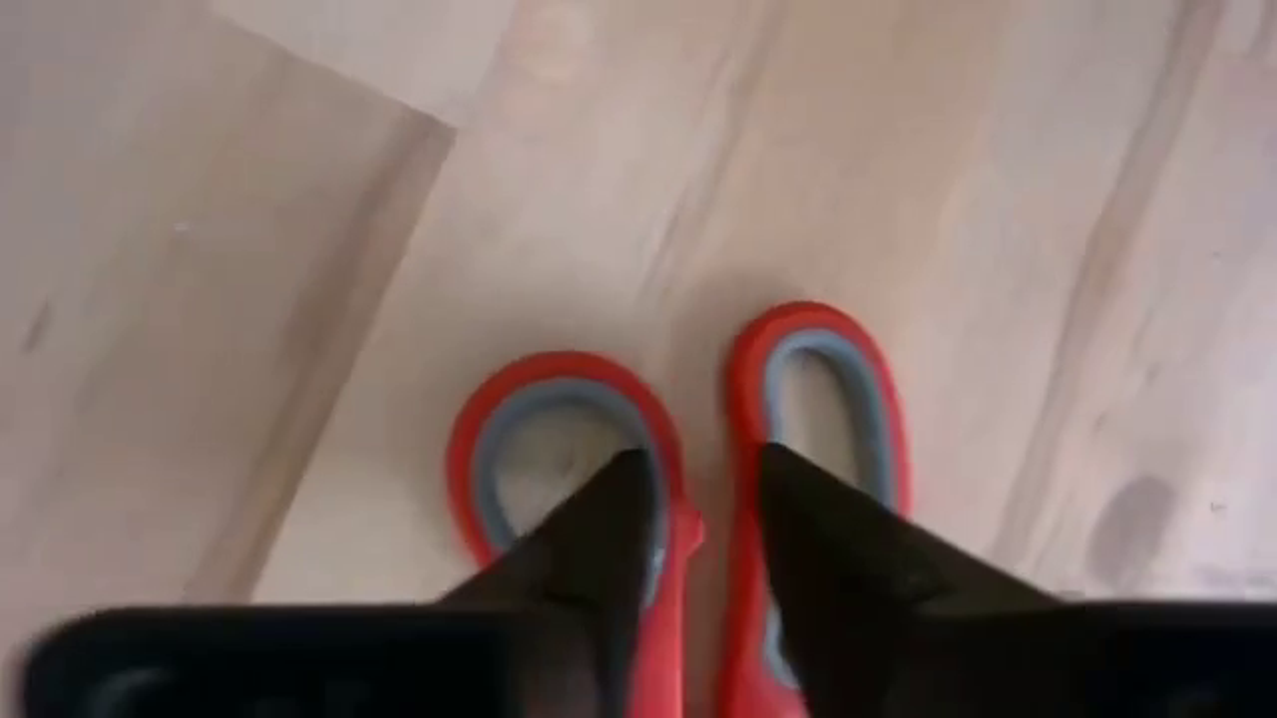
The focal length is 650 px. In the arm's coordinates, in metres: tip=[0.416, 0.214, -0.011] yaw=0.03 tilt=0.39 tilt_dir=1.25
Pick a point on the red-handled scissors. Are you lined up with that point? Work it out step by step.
Red-handled scissors: pixel (669, 469)
Spot straight below the gripper: (713, 469)
Error right in the picture ≈ -0.010 m
Error up in the picture ≈ 0.002 m
Picture right, in the arm's axes = (cos(yaw), sin(yaw)) = (cos(0.03), sin(0.03)) = (1.000, 0.030)
Picture up, in the arm's axes = (-sin(yaw), cos(yaw)) = (-0.030, 1.000)
Move = error right * picture right + error up * picture up = -0.010 * (1.000, 0.030) + 0.002 * (-0.030, 1.000) = (-0.010, 0.002) m
Goal = tip + move = (0.416, 0.214) + (-0.010, 0.002) = (0.406, 0.216) m
Length of the move = sqrt((-0.010)^2 + 0.002^2) = 0.010 m
Lined up (within 0.02 m)? 0.010 < 0.02, so yes
